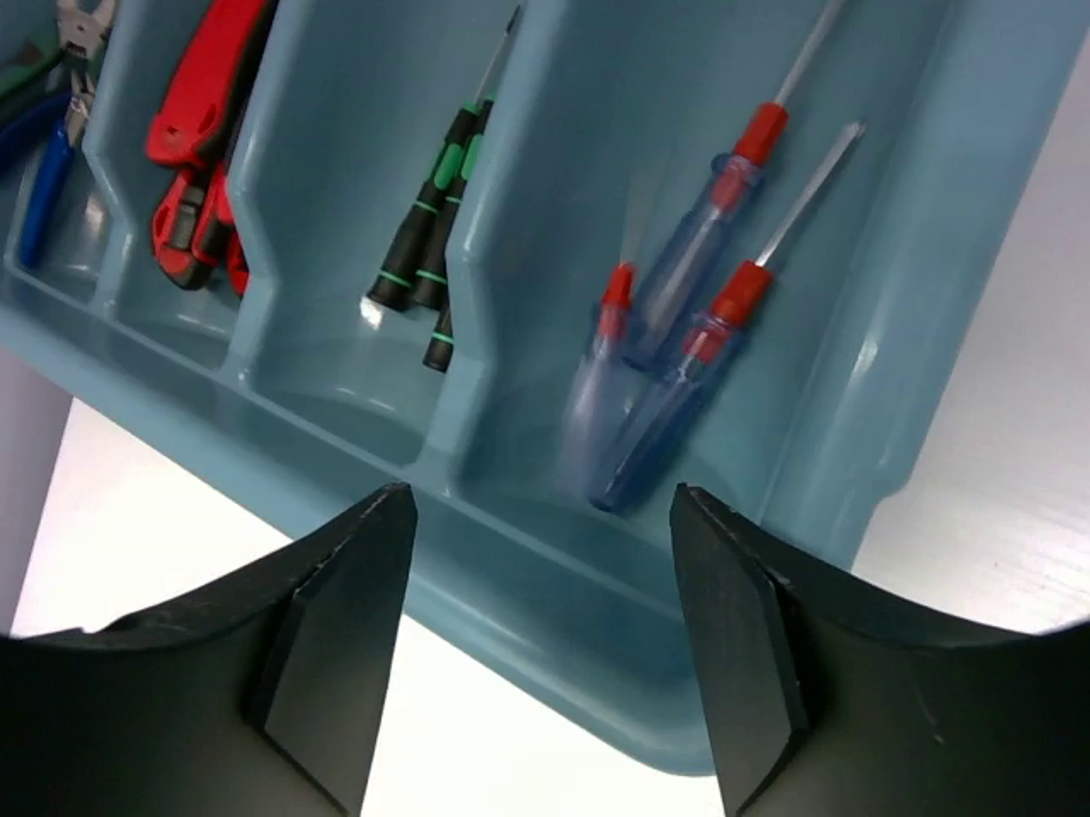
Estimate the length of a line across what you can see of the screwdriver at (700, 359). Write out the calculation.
Physical size ≈ 15.5 cm
Opposite edges: (603, 508), (857, 123)
Apparent size = √((857 - 603)² + (508 - 123)²) = 461 px
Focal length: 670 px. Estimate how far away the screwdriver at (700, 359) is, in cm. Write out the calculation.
Distance from the camera = focal length × physical size / apparent size = 670 × 15.5 / 461 = 22.5 cm
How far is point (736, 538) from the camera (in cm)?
10.6
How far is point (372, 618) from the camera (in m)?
0.116
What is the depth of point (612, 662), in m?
0.172
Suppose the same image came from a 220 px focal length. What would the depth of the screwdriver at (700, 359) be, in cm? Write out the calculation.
Distance from the camera = focal length × physical size / apparent size = 220 × 15.5 / 461 = 7.4 cm
